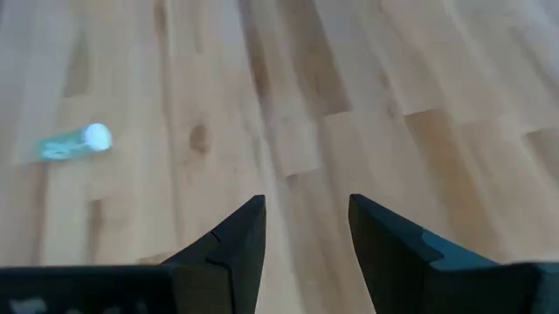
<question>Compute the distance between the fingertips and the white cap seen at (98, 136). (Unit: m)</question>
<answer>About 0.251 m</answer>
